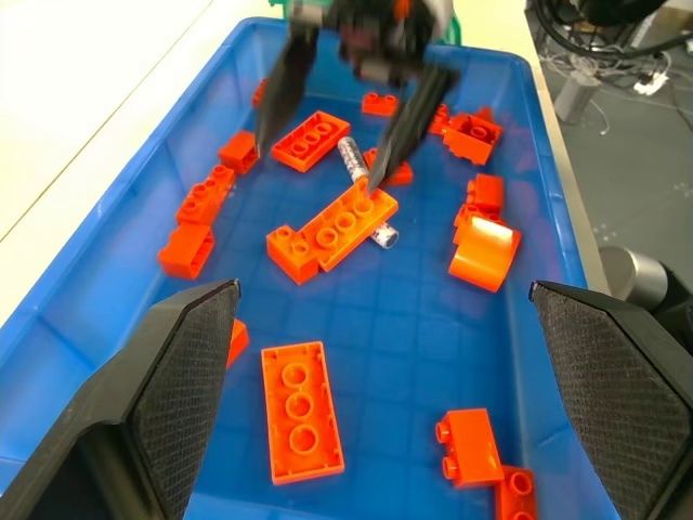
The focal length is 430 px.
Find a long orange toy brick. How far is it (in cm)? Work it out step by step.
Location: (301, 419)
Edge pixels: (287, 346), (309, 477)
Size in the image = sqrt((309 - 287)^2 + (477 - 346)^2) = 133 px
Actual size ≈ 6.0 cm
Depth = focal length * actual size / size in the image = 430 * 6.0 / 133 = 19.4 cm
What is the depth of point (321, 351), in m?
0.21
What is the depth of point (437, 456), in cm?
19.4
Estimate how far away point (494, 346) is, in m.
0.23
